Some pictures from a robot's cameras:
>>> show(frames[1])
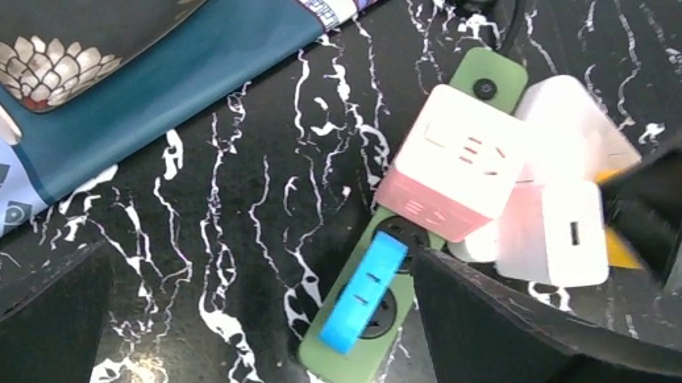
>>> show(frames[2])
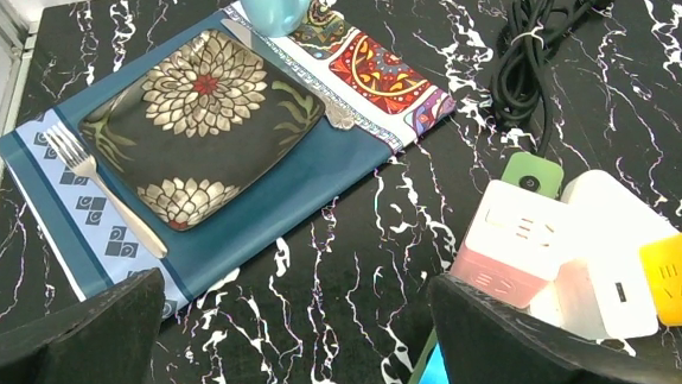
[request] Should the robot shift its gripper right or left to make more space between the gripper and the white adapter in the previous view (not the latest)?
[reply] left
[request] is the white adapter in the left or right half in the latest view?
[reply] right
